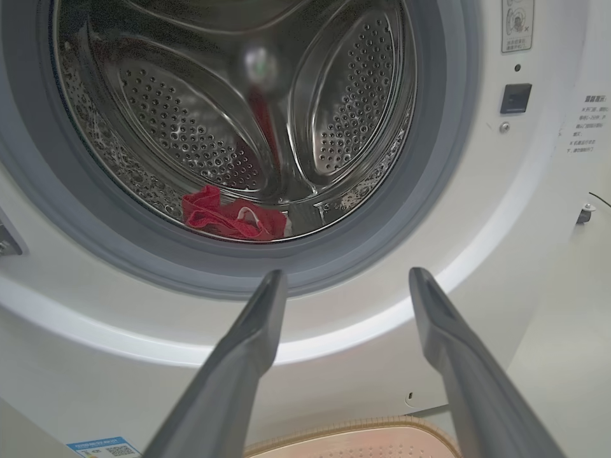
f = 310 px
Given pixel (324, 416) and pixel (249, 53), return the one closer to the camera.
pixel (324, 416)
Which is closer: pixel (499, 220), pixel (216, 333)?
pixel (499, 220)
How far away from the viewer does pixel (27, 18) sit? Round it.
about 18 centimetres
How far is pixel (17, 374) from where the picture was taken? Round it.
about 30 centimetres
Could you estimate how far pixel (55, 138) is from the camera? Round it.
about 22 centimetres
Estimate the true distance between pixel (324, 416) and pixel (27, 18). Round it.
about 44 centimetres
